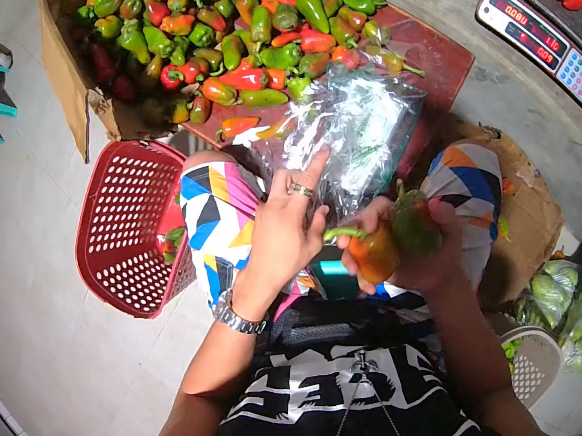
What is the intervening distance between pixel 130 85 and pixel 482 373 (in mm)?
749

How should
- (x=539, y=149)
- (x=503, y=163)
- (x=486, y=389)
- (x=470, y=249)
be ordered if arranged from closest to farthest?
(x=486, y=389), (x=470, y=249), (x=539, y=149), (x=503, y=163)

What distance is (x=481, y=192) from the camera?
0.380 metres

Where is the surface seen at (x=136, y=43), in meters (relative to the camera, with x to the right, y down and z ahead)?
(-0.281, -0.313, 0.447)

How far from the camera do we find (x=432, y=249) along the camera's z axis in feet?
0.998

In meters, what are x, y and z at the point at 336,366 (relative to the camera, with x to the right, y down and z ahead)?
(0.048, 0.159, 0.302)

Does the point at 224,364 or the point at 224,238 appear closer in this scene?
the point at 224,364

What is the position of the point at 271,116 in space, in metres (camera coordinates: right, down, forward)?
(-0.036, -0.189, 0.555)

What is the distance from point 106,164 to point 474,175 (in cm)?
77.8

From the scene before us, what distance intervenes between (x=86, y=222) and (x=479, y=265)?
865 millimetres

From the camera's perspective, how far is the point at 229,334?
14.29 inches

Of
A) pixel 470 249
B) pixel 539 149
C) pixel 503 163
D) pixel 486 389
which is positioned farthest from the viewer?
pixel 503 163

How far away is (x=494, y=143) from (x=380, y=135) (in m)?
0.399

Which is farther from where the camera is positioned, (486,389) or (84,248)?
(84,248)

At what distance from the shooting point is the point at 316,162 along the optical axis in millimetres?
350

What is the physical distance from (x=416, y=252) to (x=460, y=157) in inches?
7.07

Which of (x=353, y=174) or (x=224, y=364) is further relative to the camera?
(x=353, y=174)

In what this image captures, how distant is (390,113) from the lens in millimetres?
501

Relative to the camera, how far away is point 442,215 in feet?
0.909

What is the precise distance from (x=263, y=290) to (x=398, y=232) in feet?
0.548

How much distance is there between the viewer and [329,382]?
10.96 inches

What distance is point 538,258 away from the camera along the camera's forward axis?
0.671m

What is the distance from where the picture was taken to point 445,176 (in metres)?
0.405
